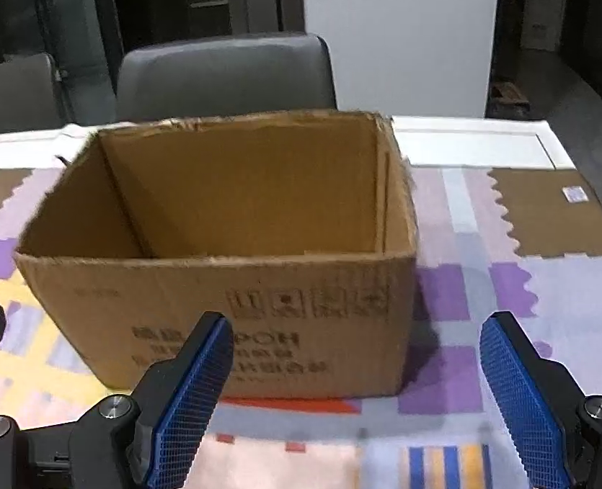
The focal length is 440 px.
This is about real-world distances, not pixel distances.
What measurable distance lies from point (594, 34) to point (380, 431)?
3.13 metres

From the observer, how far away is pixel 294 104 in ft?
2.19

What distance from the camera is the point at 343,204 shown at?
0.36 metres

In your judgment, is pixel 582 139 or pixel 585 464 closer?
pixel 585 464

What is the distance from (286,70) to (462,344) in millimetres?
500

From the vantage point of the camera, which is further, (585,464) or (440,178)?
(440,178)

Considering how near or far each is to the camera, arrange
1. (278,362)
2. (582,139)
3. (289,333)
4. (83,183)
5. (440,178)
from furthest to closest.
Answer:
(582,139) → (440,178) → (83,183) → (278,362) → (289,333)

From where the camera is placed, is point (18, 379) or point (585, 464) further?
point (18, 379)

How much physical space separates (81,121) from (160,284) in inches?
73.95

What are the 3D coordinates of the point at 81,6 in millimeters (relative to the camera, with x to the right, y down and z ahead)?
(-890, -884, 1402)

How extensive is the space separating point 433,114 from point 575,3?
7.338 ft

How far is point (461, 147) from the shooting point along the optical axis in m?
0.56

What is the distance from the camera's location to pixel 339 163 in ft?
1.11

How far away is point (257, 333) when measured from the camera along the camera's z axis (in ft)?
0.81

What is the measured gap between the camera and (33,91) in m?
0.80

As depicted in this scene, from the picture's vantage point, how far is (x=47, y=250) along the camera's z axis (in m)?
0.26

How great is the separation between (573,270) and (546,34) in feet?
11.00

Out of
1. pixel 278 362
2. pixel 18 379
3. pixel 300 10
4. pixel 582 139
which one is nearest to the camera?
pixel 278 362

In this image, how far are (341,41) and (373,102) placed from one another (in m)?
0.24

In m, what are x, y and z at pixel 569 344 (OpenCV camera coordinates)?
(0.216, 0.088, 0.311)

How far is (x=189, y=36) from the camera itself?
320.3cm

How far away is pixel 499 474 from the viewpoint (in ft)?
0.81

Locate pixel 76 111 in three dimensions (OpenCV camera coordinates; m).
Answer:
(-1.017, -0.558, 1.740)
